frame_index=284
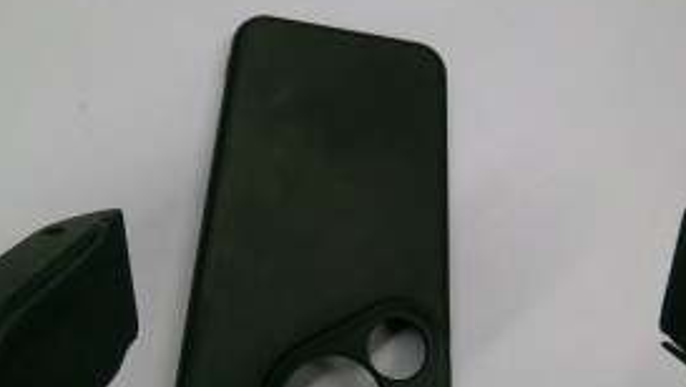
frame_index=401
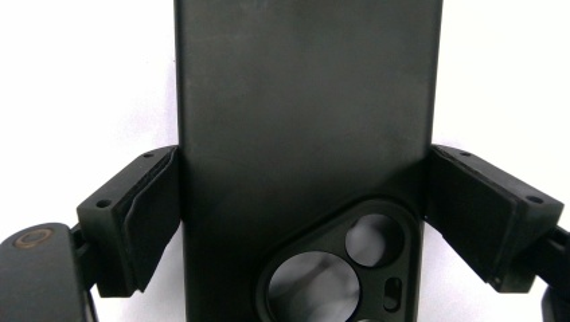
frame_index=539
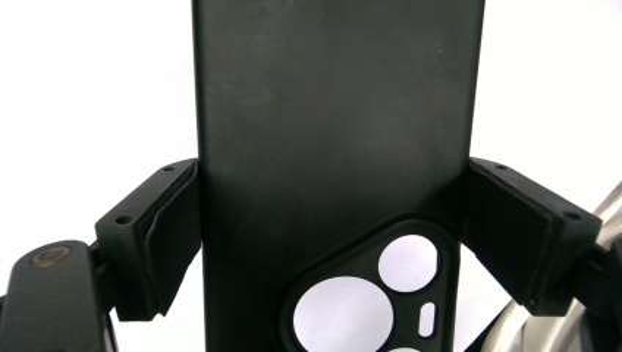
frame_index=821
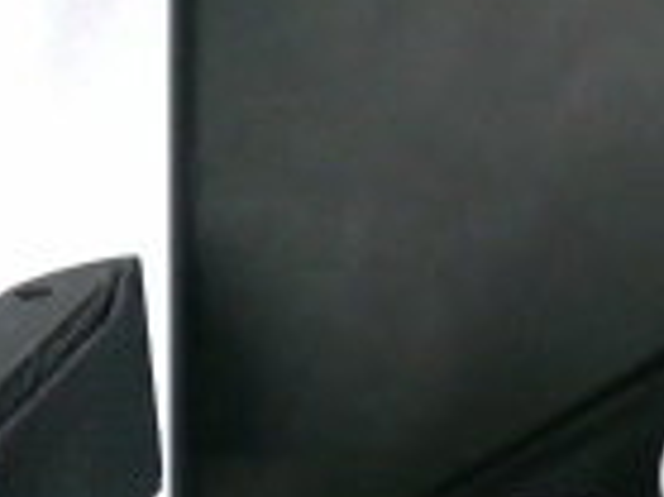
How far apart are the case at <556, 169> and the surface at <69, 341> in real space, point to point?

Estimated: 1.8 inches.

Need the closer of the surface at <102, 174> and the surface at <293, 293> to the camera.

Pretty sure it's the surface at <293, 293>.

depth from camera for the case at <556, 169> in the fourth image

It's roughly 3.9 inches from the lens.

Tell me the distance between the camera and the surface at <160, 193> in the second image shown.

Estimated at 2.9 inches.

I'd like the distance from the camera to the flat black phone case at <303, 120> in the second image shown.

It's about 3.2 inches away.

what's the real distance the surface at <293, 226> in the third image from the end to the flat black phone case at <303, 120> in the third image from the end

About 1.2 inches.

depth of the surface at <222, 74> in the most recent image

The surface at <222, 74> in the most recent image sits about 4.1 inches away.

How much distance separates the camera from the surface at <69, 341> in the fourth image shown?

Maybe 3.4 inches.

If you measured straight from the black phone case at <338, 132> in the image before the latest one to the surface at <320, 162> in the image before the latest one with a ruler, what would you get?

My estimate is 0.3 inches.

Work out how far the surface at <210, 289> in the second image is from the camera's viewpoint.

About 3.5 inches.

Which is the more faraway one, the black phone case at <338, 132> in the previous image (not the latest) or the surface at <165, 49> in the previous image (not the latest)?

Farther: the surface at <165, 49> in the previous image (not the latest)

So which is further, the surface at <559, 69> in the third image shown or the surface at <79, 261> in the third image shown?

Probably the surface at <559, 69> in the third image shown.

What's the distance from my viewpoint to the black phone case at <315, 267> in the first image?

Roughly 6.4 inches.

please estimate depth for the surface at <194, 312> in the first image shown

Estimated at 6.0 inches.

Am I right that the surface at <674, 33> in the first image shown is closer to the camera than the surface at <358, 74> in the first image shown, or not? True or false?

False.

